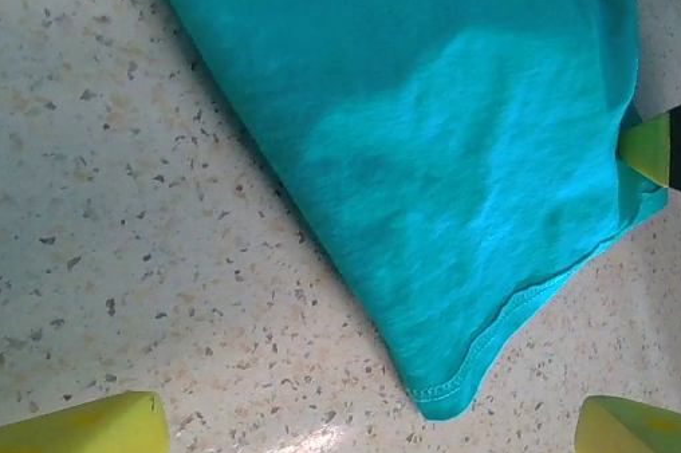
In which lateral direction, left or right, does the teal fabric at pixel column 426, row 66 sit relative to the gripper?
right

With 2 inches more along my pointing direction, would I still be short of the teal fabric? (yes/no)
yes

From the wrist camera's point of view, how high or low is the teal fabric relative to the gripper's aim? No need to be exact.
up: 2 inches

